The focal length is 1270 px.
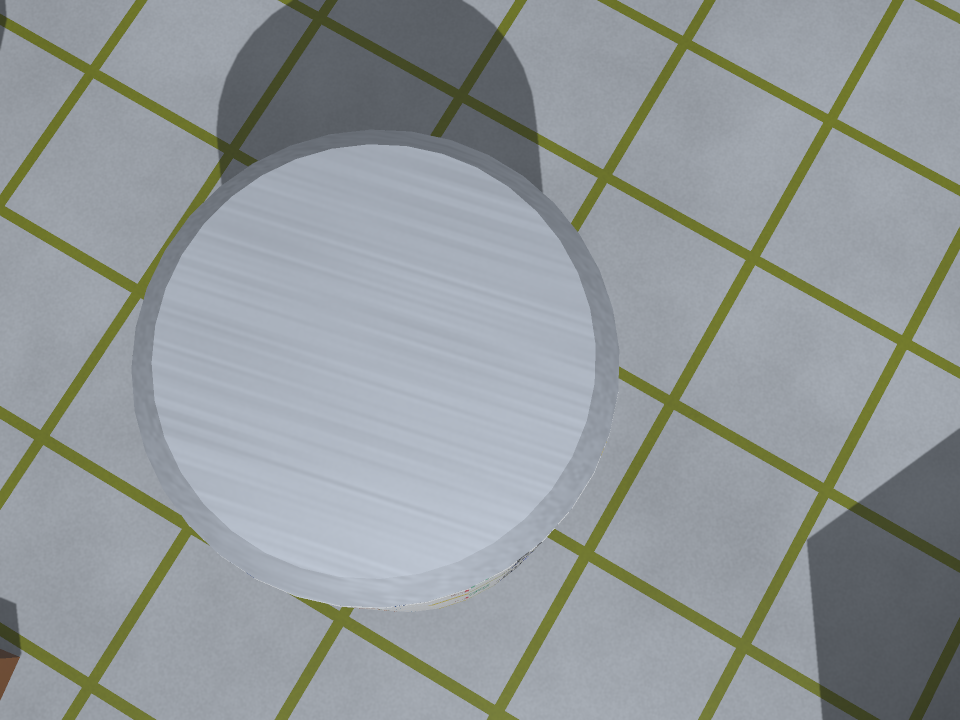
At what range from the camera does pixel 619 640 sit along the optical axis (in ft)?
0.945

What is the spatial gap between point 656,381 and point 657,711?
7.5cm

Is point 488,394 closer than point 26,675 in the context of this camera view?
Yes

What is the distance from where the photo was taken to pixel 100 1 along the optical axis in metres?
0.318

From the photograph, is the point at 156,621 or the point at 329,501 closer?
the point at 329,501

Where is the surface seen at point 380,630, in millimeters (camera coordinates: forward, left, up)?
(288, 23, -61)

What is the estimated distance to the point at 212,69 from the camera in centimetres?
31.5

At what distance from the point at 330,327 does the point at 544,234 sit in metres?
0.035

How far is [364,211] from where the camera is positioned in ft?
0.633

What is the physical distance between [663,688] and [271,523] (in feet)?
0.443

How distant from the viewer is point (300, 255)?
191mm

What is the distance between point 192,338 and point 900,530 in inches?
7.10

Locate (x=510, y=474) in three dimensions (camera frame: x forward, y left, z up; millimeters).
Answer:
(185, -4, -17)

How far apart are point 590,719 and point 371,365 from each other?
0.432ft

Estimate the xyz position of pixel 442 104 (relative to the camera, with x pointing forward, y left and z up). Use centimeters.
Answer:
(31.4, 0.9, 6.3)

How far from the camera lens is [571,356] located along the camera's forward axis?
0.189 meters

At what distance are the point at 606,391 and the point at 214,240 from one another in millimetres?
63

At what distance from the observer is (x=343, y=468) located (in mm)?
185

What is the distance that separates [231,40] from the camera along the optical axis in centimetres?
31.6

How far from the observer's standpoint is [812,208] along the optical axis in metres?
0.309

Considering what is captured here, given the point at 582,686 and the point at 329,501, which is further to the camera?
the point at 582,686
